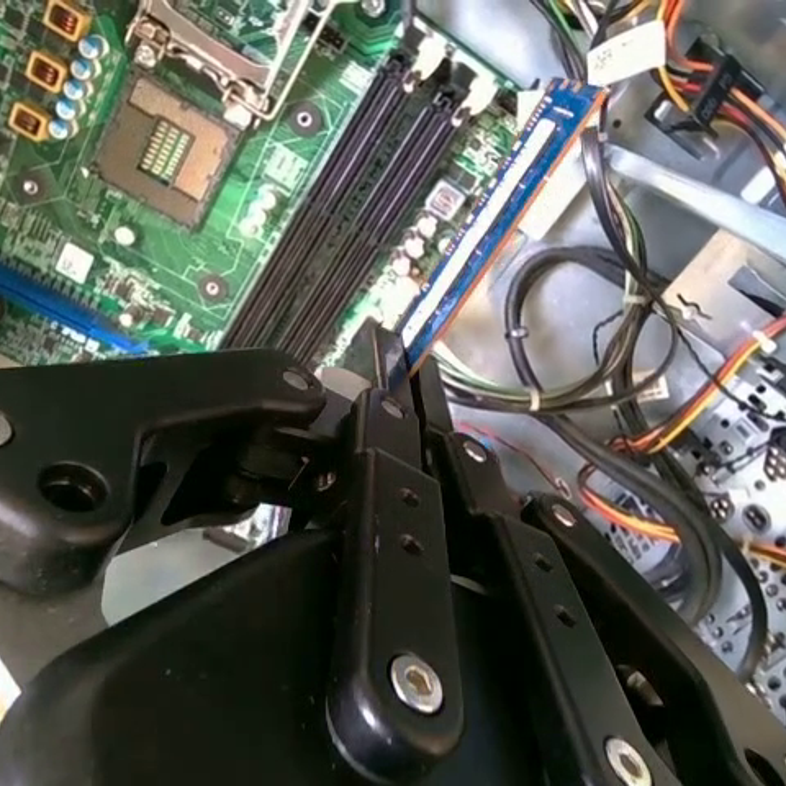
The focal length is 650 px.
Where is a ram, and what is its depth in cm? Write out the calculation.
Pixel: (498, 212)
Edge pixels: (409, 350), (579, 85)
Size in the image = sqrt((579 - 409)^2 + (350 - 85)^2) = 315 px
Actual size ≈ 6.8 cm
Depth = focal length * actual size / size in the image = 650 * 6.8 / 315 = 14.0 cm
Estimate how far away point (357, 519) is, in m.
0.08
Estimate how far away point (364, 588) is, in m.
0.07
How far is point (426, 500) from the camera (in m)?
0.09
